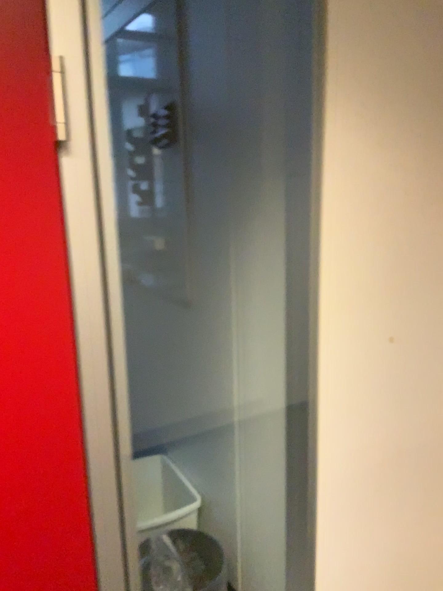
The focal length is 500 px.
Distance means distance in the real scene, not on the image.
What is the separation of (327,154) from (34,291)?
25.3 inches

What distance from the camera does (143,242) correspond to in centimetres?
202

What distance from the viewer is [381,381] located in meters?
1.25

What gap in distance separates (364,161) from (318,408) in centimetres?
57

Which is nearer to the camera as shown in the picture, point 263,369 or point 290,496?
point 290,496

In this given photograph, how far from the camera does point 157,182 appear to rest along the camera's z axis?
181 cm

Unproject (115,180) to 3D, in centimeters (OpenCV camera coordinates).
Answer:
(-45, -47, 215)

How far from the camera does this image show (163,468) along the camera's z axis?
2129mm

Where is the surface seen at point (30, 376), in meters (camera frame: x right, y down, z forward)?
(-0.31, 0.14, 0.81)

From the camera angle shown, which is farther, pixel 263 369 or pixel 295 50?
pixel 263 369

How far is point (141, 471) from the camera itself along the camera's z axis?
2.19 metres

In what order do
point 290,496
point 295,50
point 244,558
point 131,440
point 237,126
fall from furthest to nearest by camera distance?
point 131,440, point 244,558, point 237,126, point 290,496, point 295,50

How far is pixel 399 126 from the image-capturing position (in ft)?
3.73

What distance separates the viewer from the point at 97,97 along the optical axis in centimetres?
79

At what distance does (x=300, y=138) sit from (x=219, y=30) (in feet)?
1.79

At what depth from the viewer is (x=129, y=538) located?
95cm

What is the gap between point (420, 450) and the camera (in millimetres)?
1374

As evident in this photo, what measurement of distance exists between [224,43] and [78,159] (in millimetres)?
777

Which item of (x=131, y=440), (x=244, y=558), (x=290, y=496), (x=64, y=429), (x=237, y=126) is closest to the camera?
(x=64, y=429)

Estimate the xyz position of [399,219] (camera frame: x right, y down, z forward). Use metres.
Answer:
(0.42, -0.17, 1.18)

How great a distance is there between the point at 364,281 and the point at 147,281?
108cm

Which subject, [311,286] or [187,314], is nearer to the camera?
[311,286]

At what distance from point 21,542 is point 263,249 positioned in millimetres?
847
